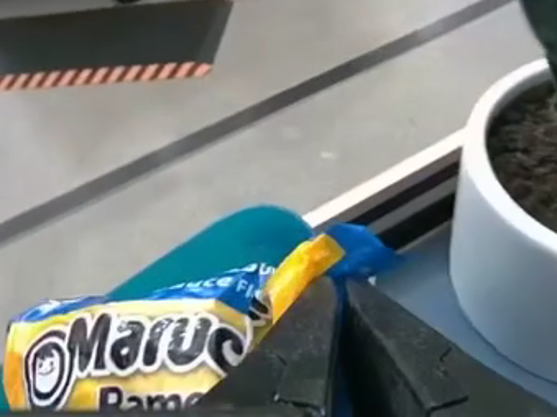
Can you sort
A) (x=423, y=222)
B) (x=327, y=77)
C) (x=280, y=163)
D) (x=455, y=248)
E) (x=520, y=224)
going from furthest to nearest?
(x=327, y=77)
(x=280, y=163)
(x=423, y=222)
(x=455, y=248)
(x=520, y=224)

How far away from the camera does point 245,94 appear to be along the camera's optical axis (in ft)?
5.44

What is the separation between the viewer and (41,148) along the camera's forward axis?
5.480 ft

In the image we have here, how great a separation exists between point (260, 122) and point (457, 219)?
1405 millimetres

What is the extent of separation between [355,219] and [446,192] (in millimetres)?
41

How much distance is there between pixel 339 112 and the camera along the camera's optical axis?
60.31 inches

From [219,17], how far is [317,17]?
1.240 ft

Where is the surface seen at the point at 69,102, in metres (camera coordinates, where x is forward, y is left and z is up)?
(1.802, 0.701, 0.357)

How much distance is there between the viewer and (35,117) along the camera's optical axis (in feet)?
5.86

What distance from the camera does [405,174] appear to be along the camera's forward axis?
0.24 metres

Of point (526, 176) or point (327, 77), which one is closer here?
point (526, 176)

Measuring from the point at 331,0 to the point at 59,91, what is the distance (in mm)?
1015

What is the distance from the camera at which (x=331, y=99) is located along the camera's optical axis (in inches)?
62.03

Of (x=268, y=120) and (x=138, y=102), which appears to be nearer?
(x=268, y=120)

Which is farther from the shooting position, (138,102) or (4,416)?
(138,102)

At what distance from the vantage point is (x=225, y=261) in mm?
174

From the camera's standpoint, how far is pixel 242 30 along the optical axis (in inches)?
74.71

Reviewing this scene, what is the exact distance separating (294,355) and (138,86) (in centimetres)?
183.6

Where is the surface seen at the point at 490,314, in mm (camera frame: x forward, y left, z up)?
(186, -75, -37)

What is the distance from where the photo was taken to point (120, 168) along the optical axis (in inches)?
60.91

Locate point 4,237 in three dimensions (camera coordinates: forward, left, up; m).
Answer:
(1.458, 0.745, -0.078)

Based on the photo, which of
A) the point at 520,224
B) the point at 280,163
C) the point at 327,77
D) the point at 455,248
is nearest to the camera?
the point at 520,224

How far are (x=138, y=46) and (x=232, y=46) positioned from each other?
36.9 cm
